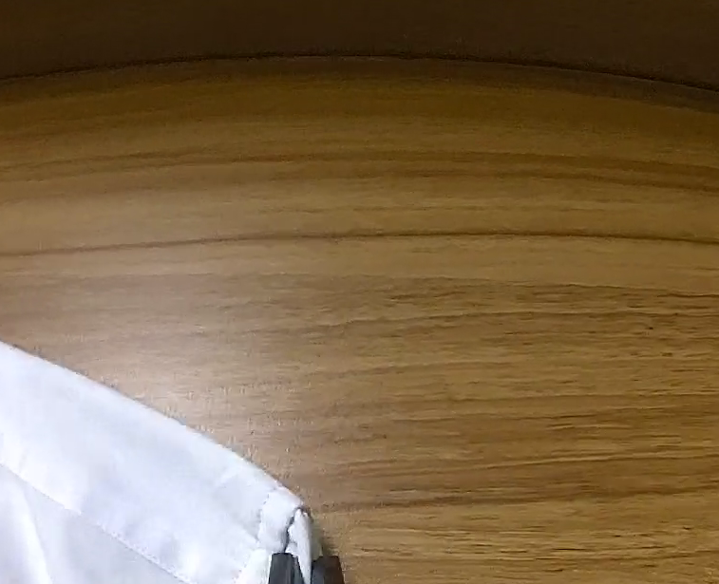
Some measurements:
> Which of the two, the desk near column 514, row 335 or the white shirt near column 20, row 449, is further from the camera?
The desk.
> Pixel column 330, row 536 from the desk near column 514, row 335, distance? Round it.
Approximately 9 centimeters.
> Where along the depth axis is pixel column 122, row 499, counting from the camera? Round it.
Approximately 19 centimeters.
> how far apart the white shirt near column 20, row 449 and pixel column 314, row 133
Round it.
Approximately 17 centimeters.
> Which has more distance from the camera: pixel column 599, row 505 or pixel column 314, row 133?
Pixel column 314, row 133.
